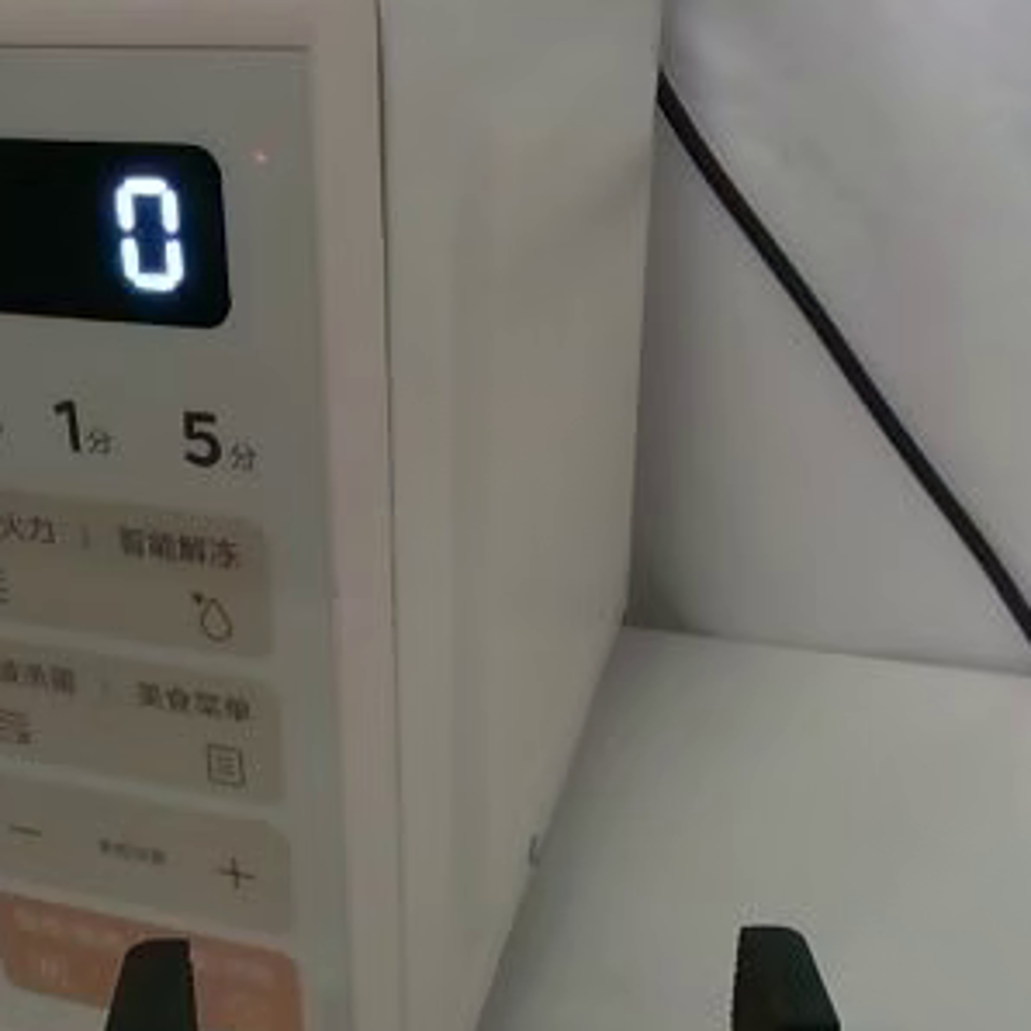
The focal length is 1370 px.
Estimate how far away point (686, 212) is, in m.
0.451
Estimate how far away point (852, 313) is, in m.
0.447
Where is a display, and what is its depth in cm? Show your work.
Position in the image: (60, 230)
Edge pixels: (47, 315), (52, 142)
Size in pixels = sqrt((52 - 47)^2 + (315 - 142)^2) = 173 px
True size: about 2.3 cm
Depth = focal length * true size / size in pixels = 1370 * 2.3 / 173 = 18.2 cm
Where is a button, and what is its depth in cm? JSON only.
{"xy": [91, 842], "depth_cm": 22.8}
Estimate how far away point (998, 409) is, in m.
0.446
